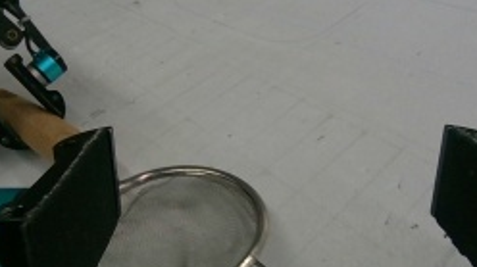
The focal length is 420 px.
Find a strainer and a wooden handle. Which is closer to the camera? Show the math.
Strainer: at (185, 244), depth ≈ 16.4 cm
Wooden handle: at (41, 129), depth ≈ 20.4 cm
Depths: 16.4 < 20.4
Closer to the camera: strainer
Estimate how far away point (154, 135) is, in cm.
21.6
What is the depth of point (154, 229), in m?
0.172
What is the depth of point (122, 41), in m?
0.302
